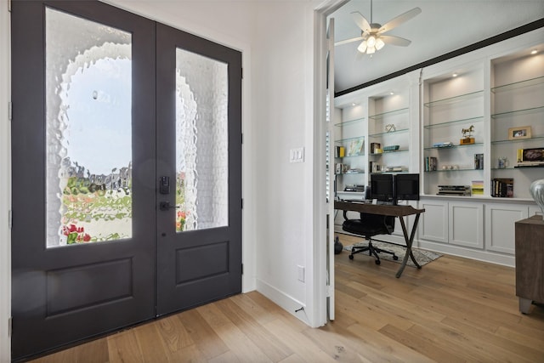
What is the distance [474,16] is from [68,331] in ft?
17.7

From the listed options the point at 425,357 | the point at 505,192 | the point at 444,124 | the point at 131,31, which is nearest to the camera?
the point at 425,357

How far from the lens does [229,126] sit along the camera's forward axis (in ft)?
7.70

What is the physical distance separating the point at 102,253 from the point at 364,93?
491 centimetres

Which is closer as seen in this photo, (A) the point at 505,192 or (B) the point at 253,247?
(B) the point at 253,247

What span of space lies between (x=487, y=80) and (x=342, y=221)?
3263 mm

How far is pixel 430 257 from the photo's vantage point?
3.57m

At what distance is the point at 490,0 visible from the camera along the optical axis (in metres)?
3.12

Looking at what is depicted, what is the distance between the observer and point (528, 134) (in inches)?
128

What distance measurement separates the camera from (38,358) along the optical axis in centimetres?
155

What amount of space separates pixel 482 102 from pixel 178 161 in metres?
4.28

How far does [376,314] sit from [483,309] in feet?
3.02

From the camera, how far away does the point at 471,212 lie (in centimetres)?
352

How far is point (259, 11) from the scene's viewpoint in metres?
2.45

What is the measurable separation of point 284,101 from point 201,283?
1.73 metres

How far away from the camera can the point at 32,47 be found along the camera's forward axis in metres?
1.56

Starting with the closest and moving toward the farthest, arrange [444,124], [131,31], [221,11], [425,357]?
[425,357], [131,31], [221,11], [444,124]

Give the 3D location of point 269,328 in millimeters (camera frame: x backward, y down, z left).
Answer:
(-1866, 1090, 22)

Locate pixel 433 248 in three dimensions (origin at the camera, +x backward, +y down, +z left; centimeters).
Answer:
(-391, 104, -251)

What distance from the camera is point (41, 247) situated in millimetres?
1581

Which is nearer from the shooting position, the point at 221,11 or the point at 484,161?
the point at 221,11

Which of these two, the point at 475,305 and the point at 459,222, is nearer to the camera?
the point at 475,305

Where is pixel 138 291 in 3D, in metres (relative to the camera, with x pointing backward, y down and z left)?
(-1.91, 0.83, 1.01)
